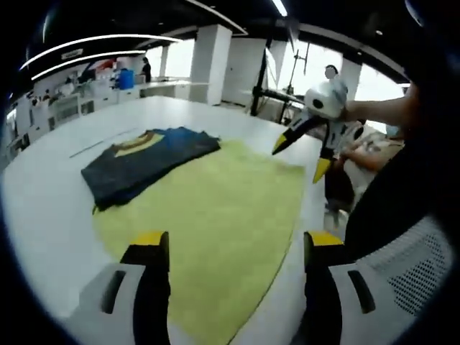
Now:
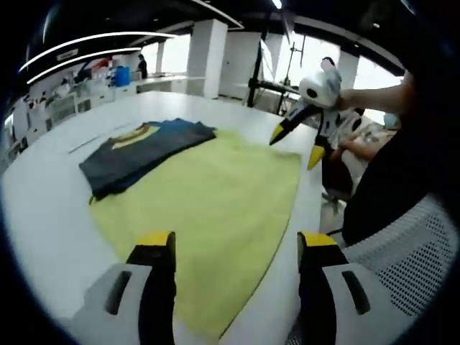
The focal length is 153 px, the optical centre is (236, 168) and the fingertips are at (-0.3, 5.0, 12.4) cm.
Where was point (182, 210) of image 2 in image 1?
[187, 224]
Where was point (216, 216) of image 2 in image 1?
[221, 230]
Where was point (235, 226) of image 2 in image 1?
[240, 239]
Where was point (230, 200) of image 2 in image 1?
[235, 213]
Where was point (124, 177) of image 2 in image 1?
[128, 187]
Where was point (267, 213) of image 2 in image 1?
[271, 227]
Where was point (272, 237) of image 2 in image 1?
[277, 249]
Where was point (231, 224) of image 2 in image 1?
[236, 237]
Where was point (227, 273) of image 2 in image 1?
[232, 284]
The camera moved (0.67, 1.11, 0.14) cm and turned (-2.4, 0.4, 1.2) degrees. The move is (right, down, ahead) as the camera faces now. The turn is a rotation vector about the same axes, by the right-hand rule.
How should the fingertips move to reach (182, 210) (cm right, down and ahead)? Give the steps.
Match in image 1: (187, 224)
Lens distortion: small
Without the rotation = (187, 224) rotated by (2.4, -0.4, -1.2) degrees = (188, 218)
Parallax in y = 218 - 210 = 8 px, too small to triangulate
Depth by eye ≈ 17.9 cm
Right of the camera ≈ -6.7 cm
Down from the camera ≈ 5.3 cm
From the fingertips = (right, down, depth) - fingertips = (-6.7, 5.3, 17.9) - (-0.3, 5.0, 12.4) = (-6.4, 0.3, 5.5) cm
Between the fingers? no
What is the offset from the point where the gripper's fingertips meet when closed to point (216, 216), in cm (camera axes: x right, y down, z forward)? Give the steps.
Match in image 1: (221, 230)
Lens distortion: small
Without the rotation = (221, 230) rotated by (2.4, -0.4, -1.2) degrees = (221, 223)
Parallax in y = 223 - 216 = 7 px, too small to triangulate
Depth by eye ≈ 18.2 cm
Right of the camera ≈ -2.4 cm
Down from the camera ≈ 5.9 cm
From the fingertips = (right, down, depth) - fingertips = (-2.4, 5.9, 18.2) - (-0.3, 5.0, 12.4) = (-2.1, 0.9, 5.8) cm
Between the fingers? no
